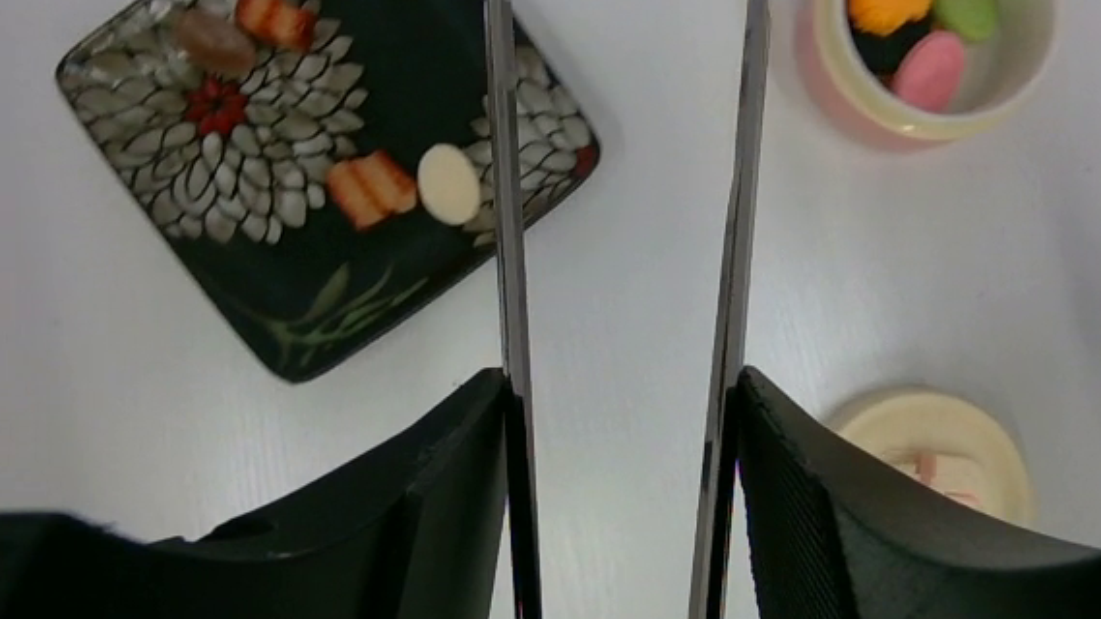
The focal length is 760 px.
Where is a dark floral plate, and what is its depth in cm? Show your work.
Pixel: (248, 161)
Opposite edges: (165, 233), (482, 11)
Size in pixels = sqrt((482 - 165)^2 + (233 - 11)^2) = 387 px
Real size ≈ 18.1 cm
Depth = focal length * real size / size in pixels = 760 * 18.1 / 387 = 35.5 cm
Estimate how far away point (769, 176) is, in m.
0.39
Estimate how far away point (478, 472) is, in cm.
11.6
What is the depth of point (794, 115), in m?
0.39
